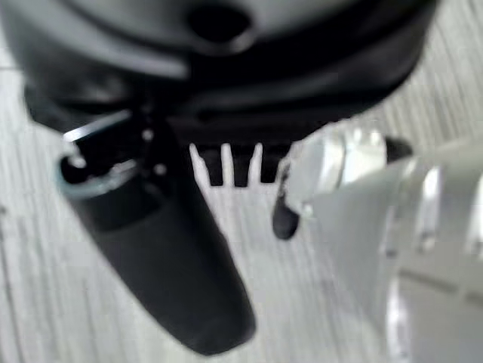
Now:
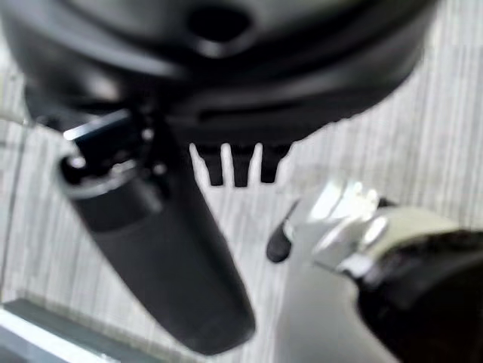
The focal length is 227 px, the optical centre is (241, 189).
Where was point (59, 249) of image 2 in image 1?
[82, 328]
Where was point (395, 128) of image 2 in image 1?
hidden
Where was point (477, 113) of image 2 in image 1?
hidden
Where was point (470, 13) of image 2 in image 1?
out of view
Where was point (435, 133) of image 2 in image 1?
hidden
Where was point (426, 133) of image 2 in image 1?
hidden
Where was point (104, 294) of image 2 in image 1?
[146, 353]
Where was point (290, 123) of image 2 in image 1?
on the gripper
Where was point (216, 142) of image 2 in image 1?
on the gripper
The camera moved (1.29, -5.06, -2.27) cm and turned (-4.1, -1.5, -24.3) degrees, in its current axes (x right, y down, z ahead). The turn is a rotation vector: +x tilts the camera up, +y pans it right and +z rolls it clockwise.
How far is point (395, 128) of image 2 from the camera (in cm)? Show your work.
Same point in image 1: hidden, so can't triangulate
Depth by eye ≈ 52.6 cm
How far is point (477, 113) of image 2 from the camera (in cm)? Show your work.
Same point in image 1: hidden, so can't triangulate
Depth by eye ≈ 47.7 cm
